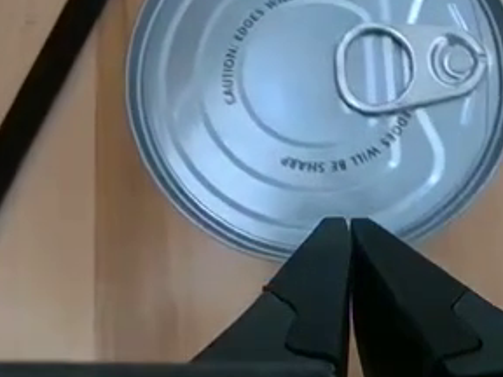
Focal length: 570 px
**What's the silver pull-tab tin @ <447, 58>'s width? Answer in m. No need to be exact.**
Roughly 0.02 m.

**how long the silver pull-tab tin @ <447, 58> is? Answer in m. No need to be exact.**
Roughly 0.04 m.

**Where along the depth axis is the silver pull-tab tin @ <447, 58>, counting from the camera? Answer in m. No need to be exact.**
Roughly 0.13 m.

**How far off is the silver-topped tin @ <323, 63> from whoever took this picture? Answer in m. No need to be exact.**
Roughly 0.13 m.

